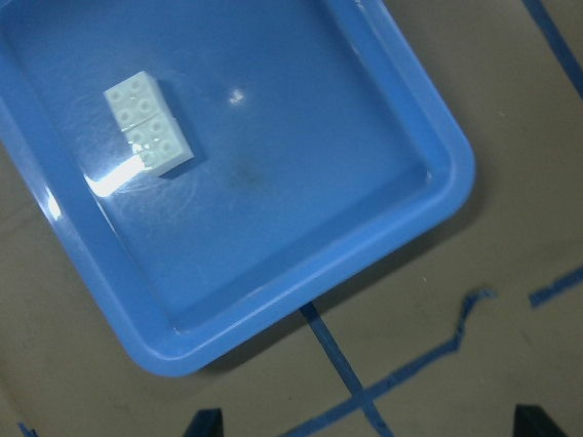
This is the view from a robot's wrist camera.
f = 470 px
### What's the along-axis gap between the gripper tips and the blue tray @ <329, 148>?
Approx. 18.8 centimetres.

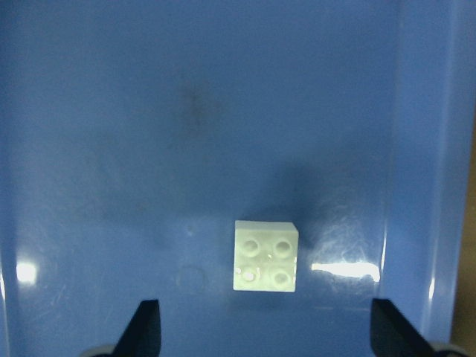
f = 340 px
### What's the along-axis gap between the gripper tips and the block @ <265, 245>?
Approx. 4.0 centimetres.

